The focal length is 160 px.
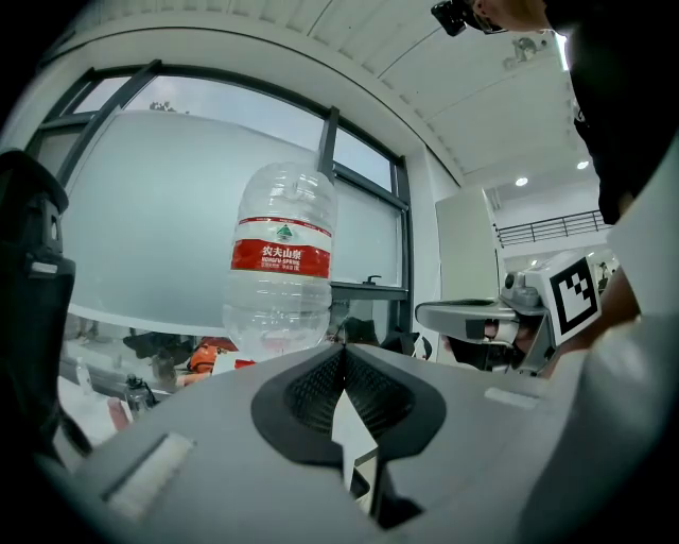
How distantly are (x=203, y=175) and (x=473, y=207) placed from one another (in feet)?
5.601

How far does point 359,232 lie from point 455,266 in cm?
75.9

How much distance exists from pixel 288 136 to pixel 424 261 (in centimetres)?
138.3

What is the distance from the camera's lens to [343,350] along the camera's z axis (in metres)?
0.098

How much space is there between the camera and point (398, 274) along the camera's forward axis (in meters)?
1.342

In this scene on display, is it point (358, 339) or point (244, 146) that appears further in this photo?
point (358, 339)

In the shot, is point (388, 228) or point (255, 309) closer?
point (255, 309)

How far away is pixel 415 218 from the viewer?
4.446 ft

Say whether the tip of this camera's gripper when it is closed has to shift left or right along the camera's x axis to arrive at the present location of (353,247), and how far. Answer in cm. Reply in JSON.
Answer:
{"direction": "right", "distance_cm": 8.1}

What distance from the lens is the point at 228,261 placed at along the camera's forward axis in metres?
0.670

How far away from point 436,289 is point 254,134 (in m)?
1.641

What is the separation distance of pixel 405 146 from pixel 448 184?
755mm

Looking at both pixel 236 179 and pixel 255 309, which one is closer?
pixel 255 309

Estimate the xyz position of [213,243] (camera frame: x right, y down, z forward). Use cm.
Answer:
(-59.2, -12.6, 63.1)

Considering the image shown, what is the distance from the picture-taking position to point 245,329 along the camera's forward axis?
0.794ft

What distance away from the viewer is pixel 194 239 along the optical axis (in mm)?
580

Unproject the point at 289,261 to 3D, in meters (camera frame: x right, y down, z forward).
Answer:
(-0.086, -0.015, 0.259)

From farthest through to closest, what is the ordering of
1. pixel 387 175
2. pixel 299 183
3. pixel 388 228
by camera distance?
pixel 387 175 → pixel 388 228 → pixel 299 183

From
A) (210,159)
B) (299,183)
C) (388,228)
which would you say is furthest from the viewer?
(388,228)

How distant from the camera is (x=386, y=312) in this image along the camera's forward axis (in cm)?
136.6

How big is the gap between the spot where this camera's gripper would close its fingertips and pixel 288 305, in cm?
17.8

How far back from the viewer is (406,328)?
125.1 cm

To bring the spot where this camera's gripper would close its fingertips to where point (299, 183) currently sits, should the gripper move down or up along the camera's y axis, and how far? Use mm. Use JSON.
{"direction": "up", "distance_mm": 225}

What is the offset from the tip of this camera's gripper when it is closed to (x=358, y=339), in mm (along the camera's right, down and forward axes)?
(126, 479, 1076)

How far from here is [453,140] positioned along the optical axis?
1.371 metres

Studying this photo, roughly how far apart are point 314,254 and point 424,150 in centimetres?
183.1

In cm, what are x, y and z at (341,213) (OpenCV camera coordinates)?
(0.2, -38.7, 103.7)
